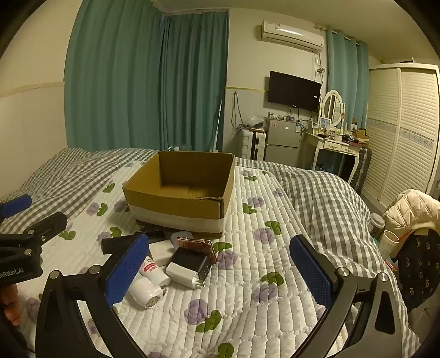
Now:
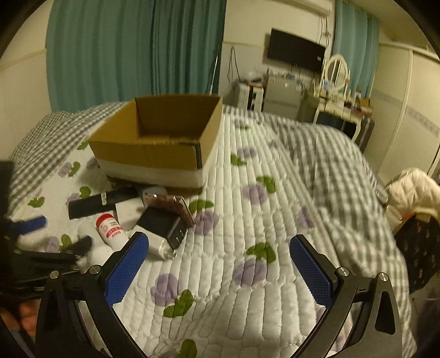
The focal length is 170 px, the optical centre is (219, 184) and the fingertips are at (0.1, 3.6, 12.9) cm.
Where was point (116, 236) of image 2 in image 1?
[153, 270]
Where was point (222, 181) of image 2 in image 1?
[237, 226]
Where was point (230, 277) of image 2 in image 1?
[249, 298]
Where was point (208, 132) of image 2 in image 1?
[228, 188]
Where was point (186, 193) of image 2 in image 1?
[208, 237]
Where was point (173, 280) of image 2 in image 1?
[203, 304]
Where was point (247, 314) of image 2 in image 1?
[267, 319]
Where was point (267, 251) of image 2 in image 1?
[277, 277]
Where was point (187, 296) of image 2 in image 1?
[216, 314]
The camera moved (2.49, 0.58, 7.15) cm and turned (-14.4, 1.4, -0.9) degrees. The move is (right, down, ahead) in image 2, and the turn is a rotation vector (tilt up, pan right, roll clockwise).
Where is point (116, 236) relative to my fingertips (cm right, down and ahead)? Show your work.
In image 1: (153, 270)
Lens distortion: too large to triangulate
Depth by eye ≈ 19.9 cm
Right of the camera ≈ -14.5 cm
Down from the camera ≈ 7.2 cm
Offset = (right, down, depth) − fingertips = (-14.5, 7.2, 19.9) − (0.1, 3.6, 12.9) = (-14.6, 3.6, 7.0) cm
Between the fingers? no
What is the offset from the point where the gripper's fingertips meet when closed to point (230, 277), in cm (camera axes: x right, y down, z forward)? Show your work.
In image 1: (249, 298)
Lens distortion: too large to triangulate
Depth by eye ≈ 18.1 cm
Right of the camera ≈ 1.2 cm
Down from the camera ≈ 11.0 cm
Offset = (right, down, depth) − fingertips = (1.2, 11.0, 18.1) − (0.1, 3.6, 12.9) = (1.1, 7.4, 5.2) cm
Between the fingers? no
